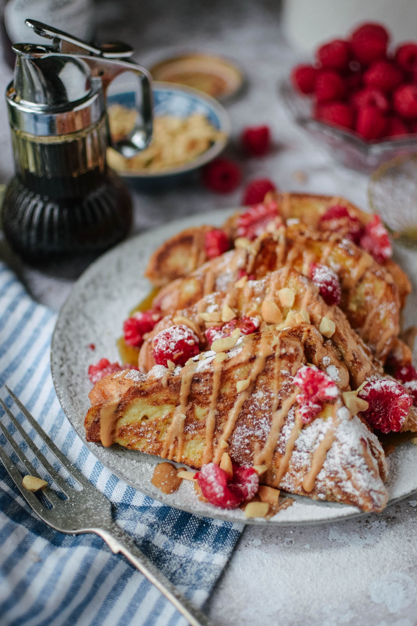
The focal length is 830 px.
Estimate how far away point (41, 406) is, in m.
0.429
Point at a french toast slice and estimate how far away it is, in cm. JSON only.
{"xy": [245, 421], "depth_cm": 37.9}
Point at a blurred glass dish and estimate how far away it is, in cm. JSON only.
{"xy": [202, 74], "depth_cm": 69.8}
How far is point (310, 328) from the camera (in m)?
0.386
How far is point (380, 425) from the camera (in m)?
0.389
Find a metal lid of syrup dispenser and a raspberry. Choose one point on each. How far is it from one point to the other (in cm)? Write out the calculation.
Metal lid of syrup dispenser: at (72, 87), depth ≈ 42.8 cm
Raspberry: at (313, 391), depth ≈ 37.0 cm
Gap in the image plane ≈ 19.1 cm
Depth gap = 42.8 − 37.0 = 5.8 cm
Straight-line distance = √(gap in the image plane² + depth gap²) = √(19.1² + 5.8²) = 20.0 cm
